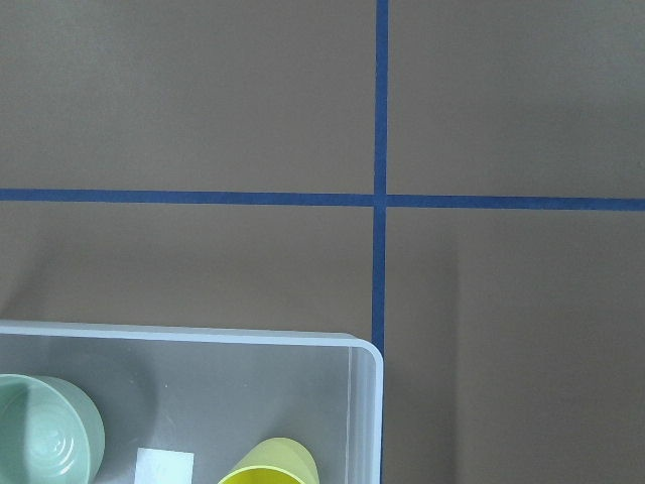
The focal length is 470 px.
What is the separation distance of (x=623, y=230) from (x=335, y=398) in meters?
0.26

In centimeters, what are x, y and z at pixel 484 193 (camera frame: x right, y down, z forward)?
(12.8, -4.1, 37.3)

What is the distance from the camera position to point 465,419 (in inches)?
14.26

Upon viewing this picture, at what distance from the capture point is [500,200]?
37.2cm

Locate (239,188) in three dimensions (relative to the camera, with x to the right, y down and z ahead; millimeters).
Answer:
(-68, -46, 380)

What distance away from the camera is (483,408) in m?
0.36

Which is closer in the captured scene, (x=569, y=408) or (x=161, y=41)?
(x=569, y=408)

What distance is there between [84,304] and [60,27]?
0.23m

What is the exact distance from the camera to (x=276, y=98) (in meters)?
0.38

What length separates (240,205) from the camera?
0.38 meters

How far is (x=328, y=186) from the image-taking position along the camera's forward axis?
378mm

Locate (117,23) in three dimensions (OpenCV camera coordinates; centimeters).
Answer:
(-17.3, -18.6, 39.3)

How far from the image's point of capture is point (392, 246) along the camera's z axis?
1.223 ft

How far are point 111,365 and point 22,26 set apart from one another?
296 millimetres

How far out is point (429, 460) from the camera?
36.1 centimetres

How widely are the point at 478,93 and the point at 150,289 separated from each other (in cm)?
30.8

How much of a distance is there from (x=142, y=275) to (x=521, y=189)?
31.1cm

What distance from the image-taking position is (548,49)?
378 mm

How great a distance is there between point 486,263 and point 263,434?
0.22 meters
